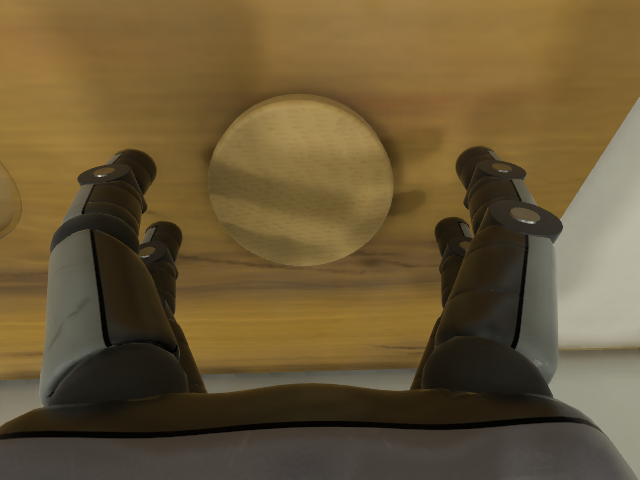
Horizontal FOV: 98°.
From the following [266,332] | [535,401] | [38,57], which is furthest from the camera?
[266,332]

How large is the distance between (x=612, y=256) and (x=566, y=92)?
0.188 metres

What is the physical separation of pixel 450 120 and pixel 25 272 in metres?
0.314

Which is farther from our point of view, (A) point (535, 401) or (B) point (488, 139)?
(B) point (488, 139)

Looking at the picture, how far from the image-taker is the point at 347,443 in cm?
2.9

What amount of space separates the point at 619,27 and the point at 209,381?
0.409 meters

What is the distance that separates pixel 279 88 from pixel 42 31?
0.345 feet

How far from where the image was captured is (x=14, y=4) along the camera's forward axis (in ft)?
0.385

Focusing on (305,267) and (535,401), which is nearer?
(535,401)

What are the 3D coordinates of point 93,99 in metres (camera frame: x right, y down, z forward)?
(-0.114, -0.071, 0.140)

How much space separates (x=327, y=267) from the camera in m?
0.218

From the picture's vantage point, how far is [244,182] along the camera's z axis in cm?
14.3

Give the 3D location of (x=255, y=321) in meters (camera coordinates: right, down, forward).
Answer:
(-0.060, 0.076, 0.258)

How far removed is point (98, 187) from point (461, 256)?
0.445 ft

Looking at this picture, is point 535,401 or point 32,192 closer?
point 535,401

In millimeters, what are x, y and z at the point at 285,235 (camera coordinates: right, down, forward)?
(-21, -3, 165)

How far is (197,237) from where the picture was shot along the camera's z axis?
19.6cm

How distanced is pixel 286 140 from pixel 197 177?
0.070 m

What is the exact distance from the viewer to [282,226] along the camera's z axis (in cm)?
16.1

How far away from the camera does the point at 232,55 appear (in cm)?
13.1

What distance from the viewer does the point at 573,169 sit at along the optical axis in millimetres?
172

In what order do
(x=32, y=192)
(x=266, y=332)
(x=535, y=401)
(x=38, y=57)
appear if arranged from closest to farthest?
(x=535, y=401)
(x=38, y=57)
(x=32, y=192)
(x=266, y=332)

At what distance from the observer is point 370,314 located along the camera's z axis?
0.257m
